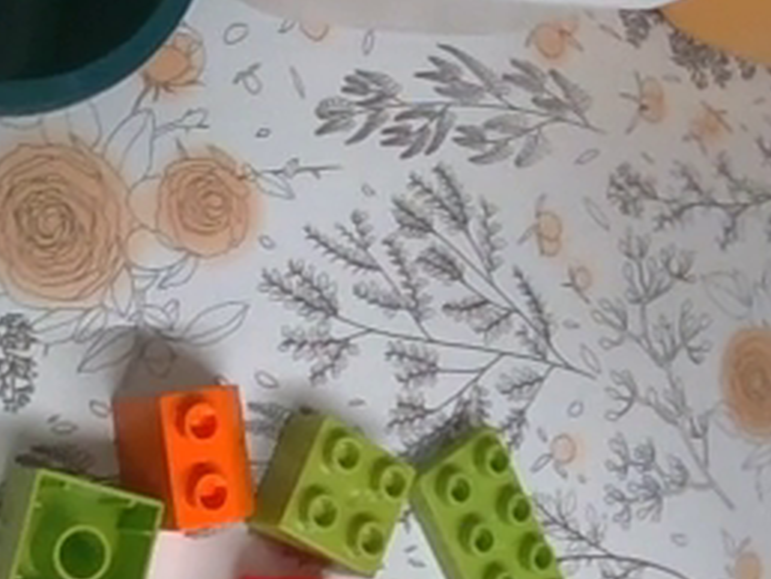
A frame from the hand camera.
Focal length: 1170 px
Pulling the orange lego near (180, 440) toward the side edge of the photo it's closest to: right or left?
left
Which side of the orange lego near (180, 440) is the inner side, facing the light green lego near (488, 541), in the image, right or left?
right
